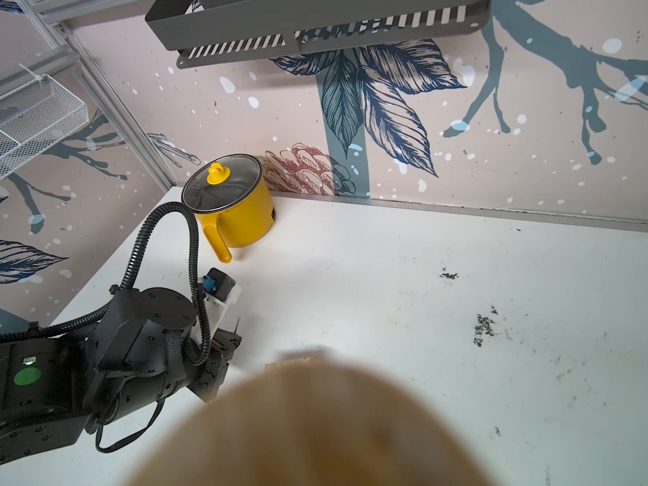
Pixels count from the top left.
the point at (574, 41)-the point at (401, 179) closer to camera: The point at (574, 41)
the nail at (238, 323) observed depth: 49.6 cm
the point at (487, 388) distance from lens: 36.9 cm
